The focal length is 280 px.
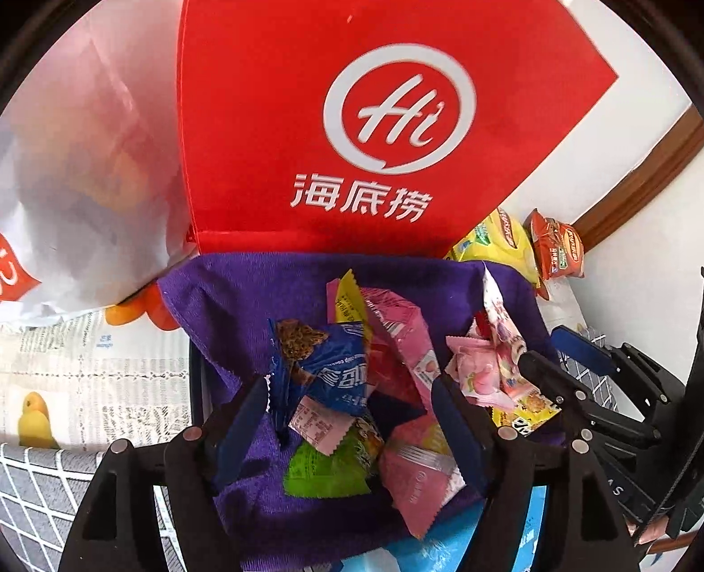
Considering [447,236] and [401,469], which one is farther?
[447,236]

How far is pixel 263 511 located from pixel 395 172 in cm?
22.9

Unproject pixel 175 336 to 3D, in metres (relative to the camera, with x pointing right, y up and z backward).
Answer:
(-0.132, -0.035, -0.172)

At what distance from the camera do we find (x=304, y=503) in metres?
0.133

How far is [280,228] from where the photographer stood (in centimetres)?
18.5

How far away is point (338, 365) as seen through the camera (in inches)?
4.91

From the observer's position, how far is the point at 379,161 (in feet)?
0.491

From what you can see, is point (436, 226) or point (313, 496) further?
point (436, 226)

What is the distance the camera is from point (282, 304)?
0.655ft

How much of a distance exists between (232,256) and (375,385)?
12.8 cm

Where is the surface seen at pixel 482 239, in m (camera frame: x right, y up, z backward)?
(0.146, 0.054, -0.280)

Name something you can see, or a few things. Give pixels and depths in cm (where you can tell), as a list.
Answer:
- purple cloth [246,299]: 18.9 cm
- tall red paper bag [354,129]: 12.9 cm
- blue cookie packet [341,371]: 12.4 cm
- white plastic bag [85,174]

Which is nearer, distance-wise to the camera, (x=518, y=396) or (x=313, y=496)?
(x=313, y=496)

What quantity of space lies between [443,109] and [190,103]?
12.6 centimetres

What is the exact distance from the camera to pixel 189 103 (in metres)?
0.088

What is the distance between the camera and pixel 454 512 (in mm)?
126

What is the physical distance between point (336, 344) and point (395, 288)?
0.122 m

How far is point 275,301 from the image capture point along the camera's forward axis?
7.78 inches
